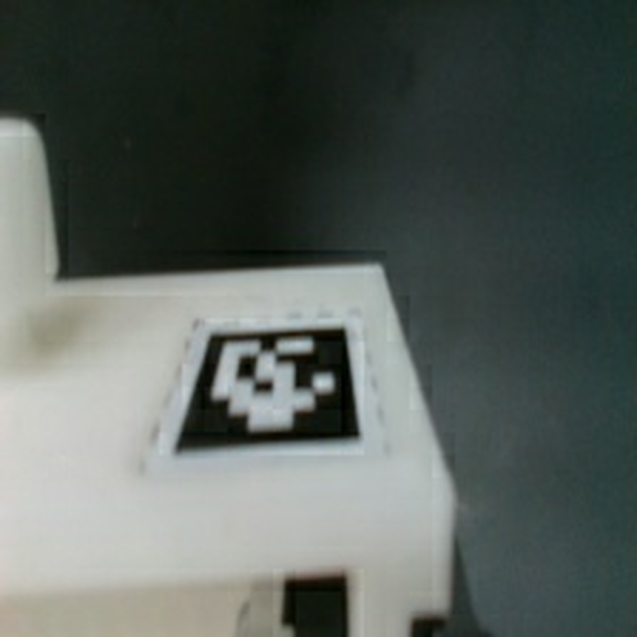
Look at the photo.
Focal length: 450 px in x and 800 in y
3D distance between the spot at (501,351) and the spot at (561,573): 55 millimeters.
3D distance between the spot at (544,516) and the spot at (618,345): 39 millimeters.
3D distance between the spot at (385,137) and the spot at (581,348): 73 millimeters.
the spot at (385,137) z distance from camera: 125 millimeters.
lens-to-spot at (445,359) distance: 140 millimeters.
